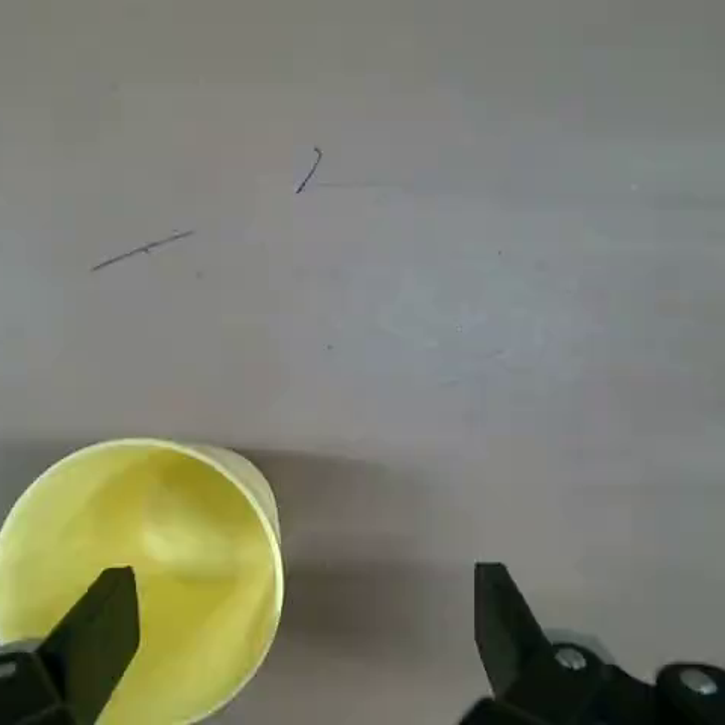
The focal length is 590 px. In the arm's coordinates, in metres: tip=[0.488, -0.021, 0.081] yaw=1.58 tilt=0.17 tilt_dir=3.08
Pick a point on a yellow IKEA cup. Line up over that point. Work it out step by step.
Yellow IKEA cup: at (178, 512)
Going straight down, the gripper lands at: (320, 514)
Gap right in the picture ≈ -0.056 m
Gap up in the picture ≈ 0.002 m
Picture right, in the arm's axes = (cos(yaw), sin(yaw)) = (cos(1.58), sin(1.58)) = (-0.009, 1.000)
Picture up, in the arm's axes = (-sin(yaw), cos(yaw)) = (-1.000, -0.009)
Move = gap right × picture right + gap up × picture up = -0.056 × (-0.009, 1.000) + 0.002 × (-1.000, -0.009) = (-0.001, -0.056) m
Target = tip + move = (0.488, -0.021) + (-0.001, -0.056) = (0.487, -0.077) m
Distance to move = √((-0.001)² + (-0.056)²) = 0.056 m
Lined up before the move (within 0.02 m)? 0.056 ≥ 0.02, so no
